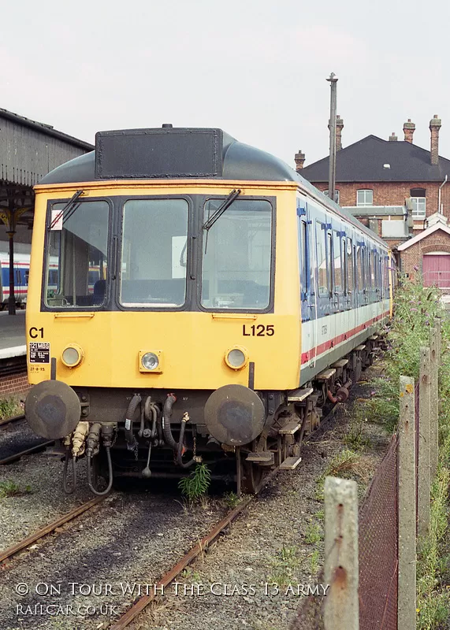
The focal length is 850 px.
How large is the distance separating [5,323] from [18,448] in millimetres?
12708

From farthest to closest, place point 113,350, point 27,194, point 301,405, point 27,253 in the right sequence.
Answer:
point 27,253, point 27,194, point 301,405, point 113,350

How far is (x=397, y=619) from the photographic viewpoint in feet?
14.4

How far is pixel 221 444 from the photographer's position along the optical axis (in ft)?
23.5

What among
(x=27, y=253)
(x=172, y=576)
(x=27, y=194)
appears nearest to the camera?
(x=172, y=576)

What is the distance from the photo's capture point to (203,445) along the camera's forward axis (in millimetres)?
7363

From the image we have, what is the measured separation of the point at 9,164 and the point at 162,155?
8420mm

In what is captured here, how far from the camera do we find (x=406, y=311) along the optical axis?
42.2 feet

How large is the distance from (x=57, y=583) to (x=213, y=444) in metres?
2.08

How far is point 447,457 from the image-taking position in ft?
29.0

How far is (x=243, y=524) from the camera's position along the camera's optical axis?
7.06 m

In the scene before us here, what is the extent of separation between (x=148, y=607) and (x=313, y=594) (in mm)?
2011

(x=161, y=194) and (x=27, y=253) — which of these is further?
(x=27, y=253)

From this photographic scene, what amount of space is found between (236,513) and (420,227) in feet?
167

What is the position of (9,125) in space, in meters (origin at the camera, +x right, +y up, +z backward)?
(-3.76, 3.32, -14.79)

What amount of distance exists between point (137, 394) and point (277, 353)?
1241 mm

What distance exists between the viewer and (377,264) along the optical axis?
17875 mm

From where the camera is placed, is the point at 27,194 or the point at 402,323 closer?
the point at 402,323

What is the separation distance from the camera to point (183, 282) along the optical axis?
721 centimetres

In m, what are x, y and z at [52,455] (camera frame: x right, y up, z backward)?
(-1.58, -1.28, -7.72)

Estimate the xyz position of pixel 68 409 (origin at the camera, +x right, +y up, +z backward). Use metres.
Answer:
(-1.29, -0.78, -7.01)

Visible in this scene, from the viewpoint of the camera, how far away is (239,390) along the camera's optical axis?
679 centimetres

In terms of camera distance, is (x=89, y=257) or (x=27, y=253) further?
(x=27, y=253)
